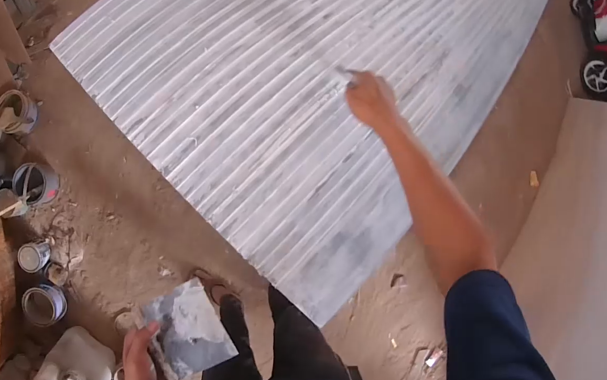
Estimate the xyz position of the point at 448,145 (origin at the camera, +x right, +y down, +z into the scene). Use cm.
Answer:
(31.6, -9.8, 64.8)

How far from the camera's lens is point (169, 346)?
0.343 metres

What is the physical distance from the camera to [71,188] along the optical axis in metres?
1.031

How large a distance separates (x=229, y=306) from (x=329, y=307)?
64.5cm

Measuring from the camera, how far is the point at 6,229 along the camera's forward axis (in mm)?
838

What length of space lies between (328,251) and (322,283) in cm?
5.9

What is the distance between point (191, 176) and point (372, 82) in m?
0.316

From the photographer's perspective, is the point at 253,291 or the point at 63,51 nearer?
the point at 63,51

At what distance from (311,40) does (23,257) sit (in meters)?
1.220

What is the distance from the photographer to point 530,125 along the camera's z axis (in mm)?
2020

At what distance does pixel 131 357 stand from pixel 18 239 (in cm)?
105.4

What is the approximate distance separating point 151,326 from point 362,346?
1346mm

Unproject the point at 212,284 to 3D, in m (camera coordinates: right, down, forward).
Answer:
(-0.353, 0.368, 1.190)

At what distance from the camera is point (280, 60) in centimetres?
53.0

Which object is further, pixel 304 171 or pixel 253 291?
pixel 253 291

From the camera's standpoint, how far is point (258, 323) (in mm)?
1362

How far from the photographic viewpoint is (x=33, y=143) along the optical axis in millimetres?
981

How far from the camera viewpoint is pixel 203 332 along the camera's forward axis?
34.8 centimetres

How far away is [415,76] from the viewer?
63.2cm

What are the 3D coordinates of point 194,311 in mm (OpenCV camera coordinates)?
(-129, 145, 350)
